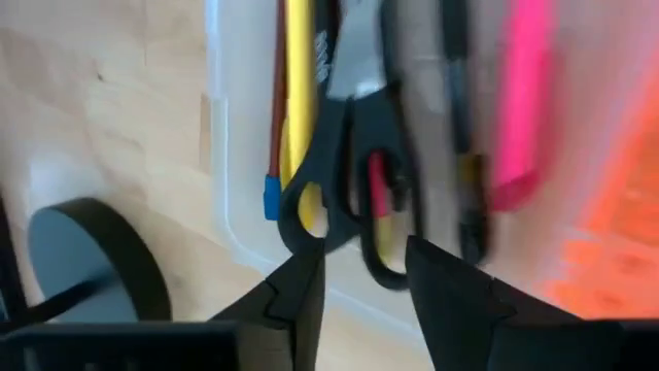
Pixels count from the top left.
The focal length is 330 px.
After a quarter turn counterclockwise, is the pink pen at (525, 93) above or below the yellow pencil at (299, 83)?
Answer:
above
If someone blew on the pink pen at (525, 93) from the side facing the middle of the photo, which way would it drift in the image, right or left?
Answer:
right
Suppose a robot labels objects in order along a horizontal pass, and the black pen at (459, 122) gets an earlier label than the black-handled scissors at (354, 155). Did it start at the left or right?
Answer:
right
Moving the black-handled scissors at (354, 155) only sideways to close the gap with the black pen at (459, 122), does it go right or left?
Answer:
right
